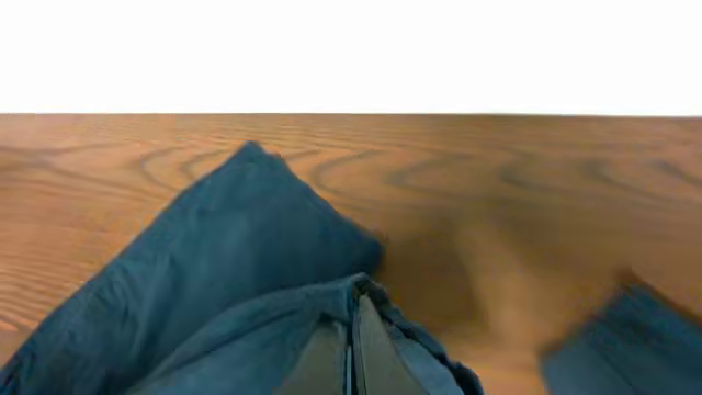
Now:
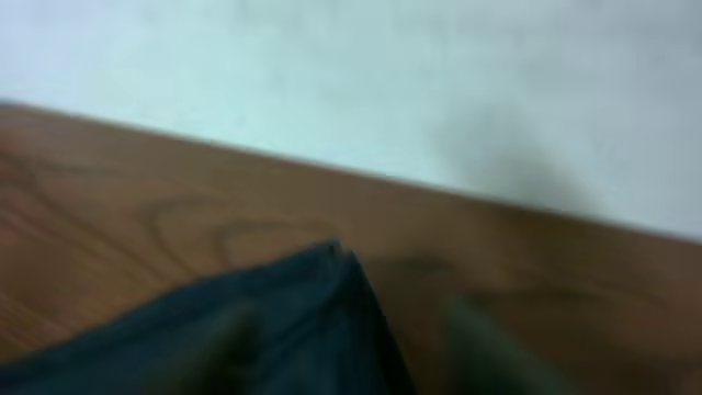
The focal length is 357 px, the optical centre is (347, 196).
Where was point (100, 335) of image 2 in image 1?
[135, 230]
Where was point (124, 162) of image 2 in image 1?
[104, 136]
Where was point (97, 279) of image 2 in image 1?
[119, 206]
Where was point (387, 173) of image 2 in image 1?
[275, 107]
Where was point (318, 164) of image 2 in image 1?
[234, 110]
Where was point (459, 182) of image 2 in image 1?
[313, 105]
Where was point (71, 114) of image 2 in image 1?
[45, 109]
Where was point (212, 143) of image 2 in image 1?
[161, 110]
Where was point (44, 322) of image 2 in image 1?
[99, 234]
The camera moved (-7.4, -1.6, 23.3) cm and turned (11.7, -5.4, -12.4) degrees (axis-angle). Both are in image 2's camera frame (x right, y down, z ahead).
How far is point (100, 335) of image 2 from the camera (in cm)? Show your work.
In image 1: (135, 230)
Lens distortion: small
With the camera's turn undone = (135, 230) rotated by (-11.7, 5.4, 12.4) degrees = (163, 259)
Disparity in y = 259 - 335 = -76 px
Pixels from centre = 259 - 196 = 63 px
Depth = (focal length · move down - pixels from centre · move ahead) / disparity = (357 · (-1.6) - 63 · 23.3) / (-76) = (-571.2 - 1467.9) / (-76) = -2039.1 / (-76) = 26.8 cm
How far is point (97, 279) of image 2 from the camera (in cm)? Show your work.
In image 1: (119, 206)
Lens distortion: small
With the camera's turn undone = (119, 206) rotated by (-11.7, 5.4, 12.4) degrees = (157, 233)
Disparity in x = 157 - 97 = 60 px
Pixels from centre = 157 - 347 = -190 px
Depth = (focal length · move right - pixels from centre · move ahead) / disparity = (357 · (-7.4) - (-190) · 23.3) / 60 = (-2641.8 - (-4427)) / 60 = 1785.2 / 60 = 29.8 cm
